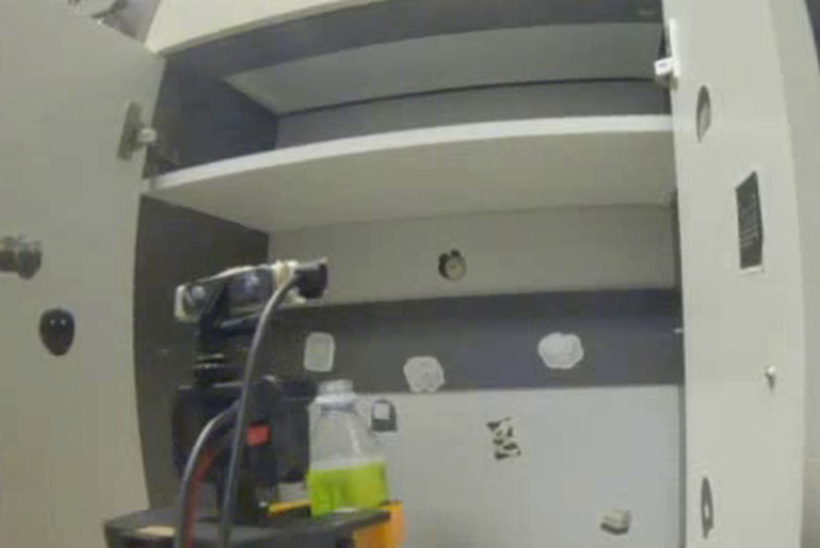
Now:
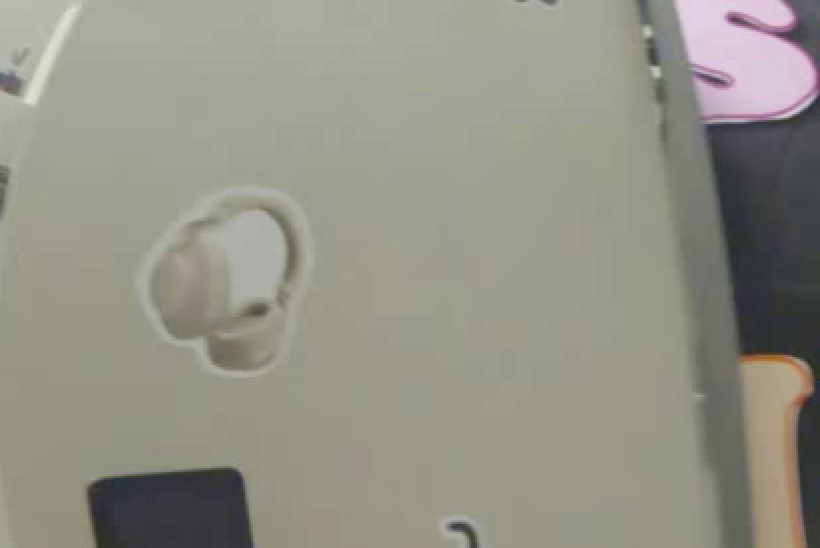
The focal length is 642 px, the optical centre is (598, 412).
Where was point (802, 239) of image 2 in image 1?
hidden
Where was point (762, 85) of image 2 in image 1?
hidden
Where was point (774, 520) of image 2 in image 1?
hidden
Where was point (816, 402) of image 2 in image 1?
hidden
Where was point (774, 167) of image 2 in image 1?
hidden
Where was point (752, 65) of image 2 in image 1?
hidden
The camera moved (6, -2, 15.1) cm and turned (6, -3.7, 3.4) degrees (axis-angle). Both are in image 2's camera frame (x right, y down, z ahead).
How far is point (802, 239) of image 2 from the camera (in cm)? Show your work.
Same point in image 1: hidden, so can't triangulate
Depth ≈ 63.9 cm
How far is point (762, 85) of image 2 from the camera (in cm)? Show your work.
Same point in image 1: hidden, so can't triangulate
Depth ≈ 62.8 cm
